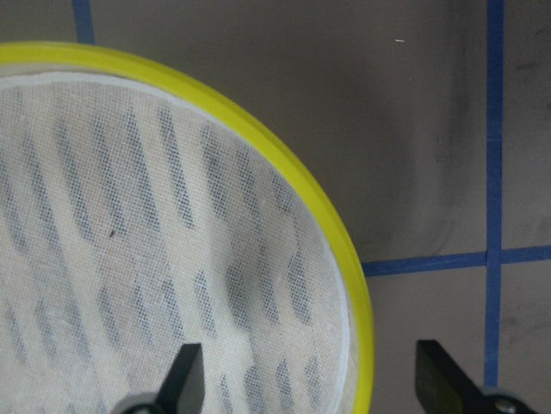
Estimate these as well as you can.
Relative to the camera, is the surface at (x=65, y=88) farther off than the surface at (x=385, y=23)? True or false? False.
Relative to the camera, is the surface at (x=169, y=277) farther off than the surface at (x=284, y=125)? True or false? False.
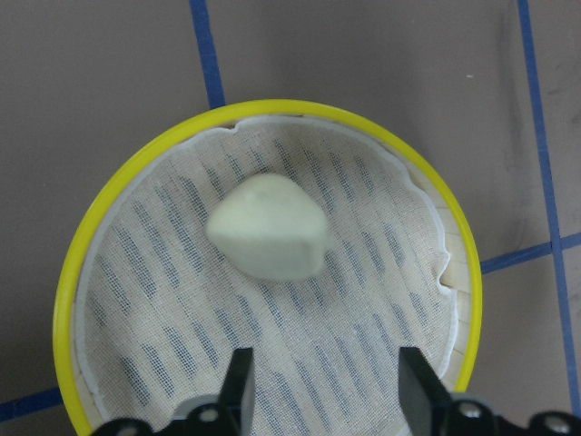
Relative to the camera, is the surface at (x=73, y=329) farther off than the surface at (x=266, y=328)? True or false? False.
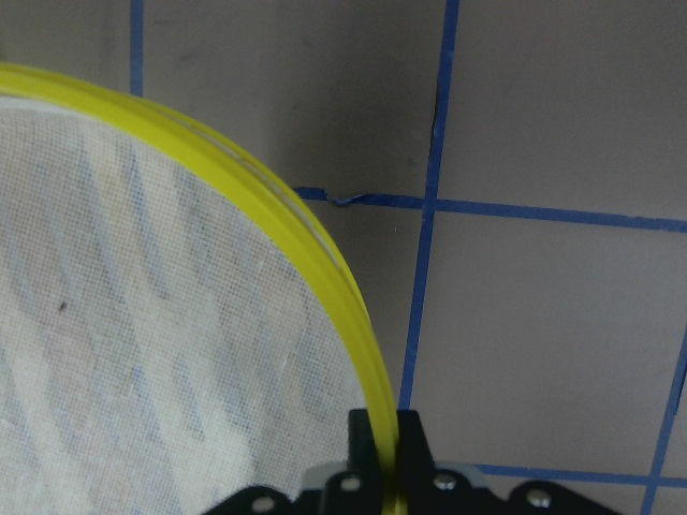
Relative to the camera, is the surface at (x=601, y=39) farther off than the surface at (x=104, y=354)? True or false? True.
